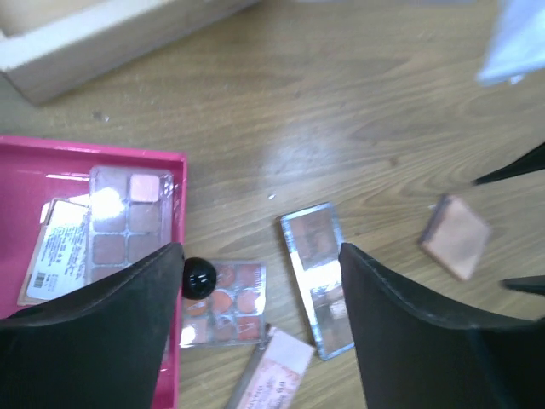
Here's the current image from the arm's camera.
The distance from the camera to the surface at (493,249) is 373 mm.
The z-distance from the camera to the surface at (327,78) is 320 mm.
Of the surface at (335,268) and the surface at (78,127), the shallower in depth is the surface at (78,127).
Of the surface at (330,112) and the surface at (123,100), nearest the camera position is the surface at (123,100).
